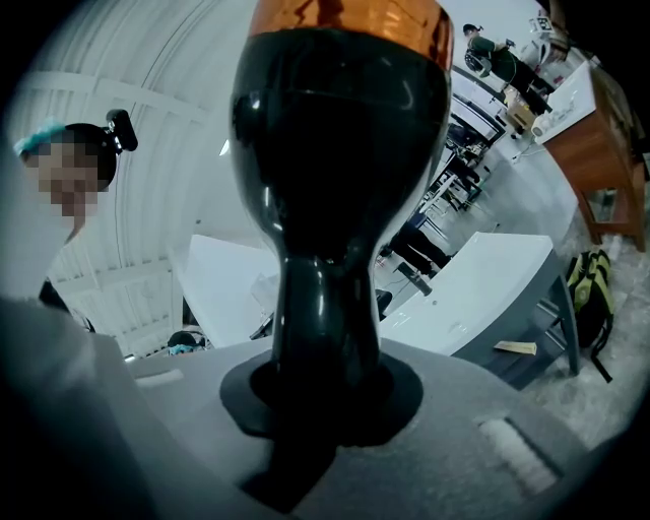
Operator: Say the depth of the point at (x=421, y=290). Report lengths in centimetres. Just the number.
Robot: 57.0
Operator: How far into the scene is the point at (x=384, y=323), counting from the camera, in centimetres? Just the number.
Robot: 68.7
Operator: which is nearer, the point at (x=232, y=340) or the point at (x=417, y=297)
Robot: point at (x=417, y=297)
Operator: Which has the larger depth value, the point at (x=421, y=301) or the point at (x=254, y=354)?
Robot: point at (x=421, y=301)
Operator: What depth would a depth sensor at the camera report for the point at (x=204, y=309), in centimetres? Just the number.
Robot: 129.8
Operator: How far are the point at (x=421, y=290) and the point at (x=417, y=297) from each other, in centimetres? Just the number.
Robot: 5.0
